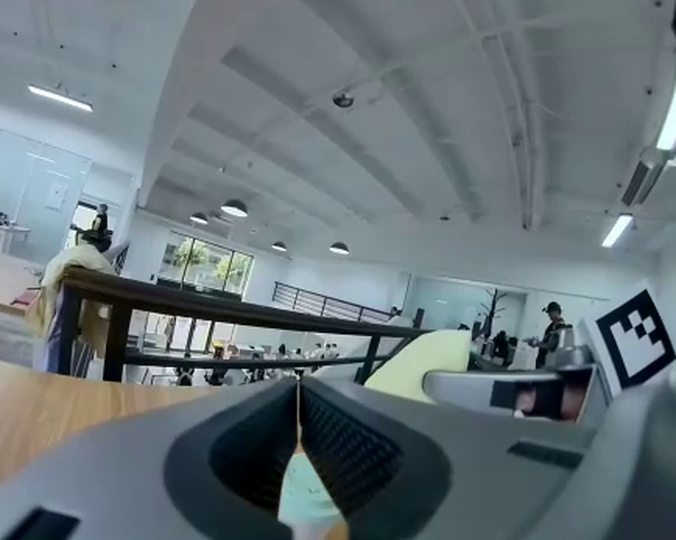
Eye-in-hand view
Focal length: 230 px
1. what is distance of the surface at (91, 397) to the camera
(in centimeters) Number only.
30.2
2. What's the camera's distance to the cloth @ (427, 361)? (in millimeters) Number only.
214
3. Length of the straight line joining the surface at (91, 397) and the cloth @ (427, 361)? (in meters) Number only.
0.644
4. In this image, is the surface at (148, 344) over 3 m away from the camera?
yes
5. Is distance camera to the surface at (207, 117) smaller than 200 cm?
no
